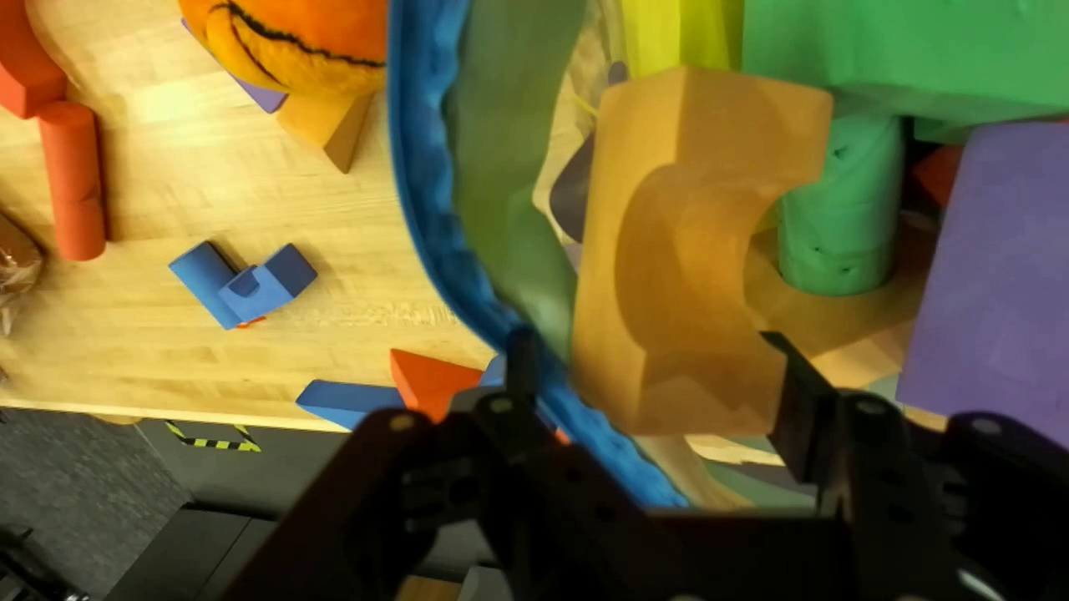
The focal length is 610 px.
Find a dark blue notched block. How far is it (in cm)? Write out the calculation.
Position in the image: (269, 285)
Edge pixels: (230, 307), (307, 262)
Size in pixels = sqrt((307 - 230)^2 + (307 - 262)^2) = 89 px
True size ≈ 8.1 cm
Depth = focal length * true size / size in pixels = 610 * 8.1 / 89 = 55.5 cm
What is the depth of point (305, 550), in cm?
8.4
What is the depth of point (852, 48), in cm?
15.2
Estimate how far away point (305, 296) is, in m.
0.564
